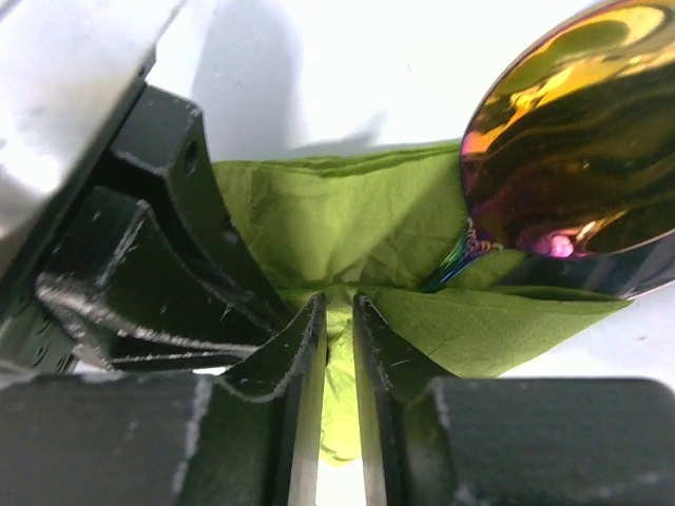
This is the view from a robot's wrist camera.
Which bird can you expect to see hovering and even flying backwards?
A hummingbird
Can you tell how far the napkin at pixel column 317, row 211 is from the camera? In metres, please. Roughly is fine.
0.13m
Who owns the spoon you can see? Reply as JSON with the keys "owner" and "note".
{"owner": null, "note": "I can't tell who owns the spoon from a photo."}
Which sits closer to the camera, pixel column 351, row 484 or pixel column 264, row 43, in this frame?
Pixel column 264, row 43
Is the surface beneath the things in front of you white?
Yes, the surface is white.
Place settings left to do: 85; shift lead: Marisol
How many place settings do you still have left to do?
85 place settings
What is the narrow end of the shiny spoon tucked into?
The folded green cloth
